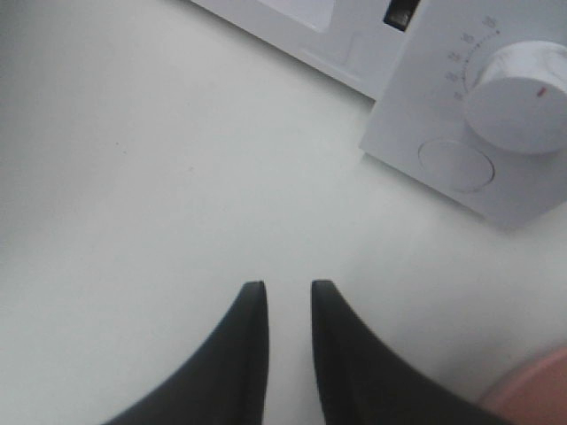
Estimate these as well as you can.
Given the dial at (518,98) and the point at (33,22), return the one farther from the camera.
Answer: The point at (33,22).
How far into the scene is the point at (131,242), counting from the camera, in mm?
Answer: 228 mm.
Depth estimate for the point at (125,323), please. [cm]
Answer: 21.2 cm.
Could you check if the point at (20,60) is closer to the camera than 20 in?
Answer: Yes.
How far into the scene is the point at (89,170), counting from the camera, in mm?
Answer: 242 mm.
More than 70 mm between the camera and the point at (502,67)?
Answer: Yes.
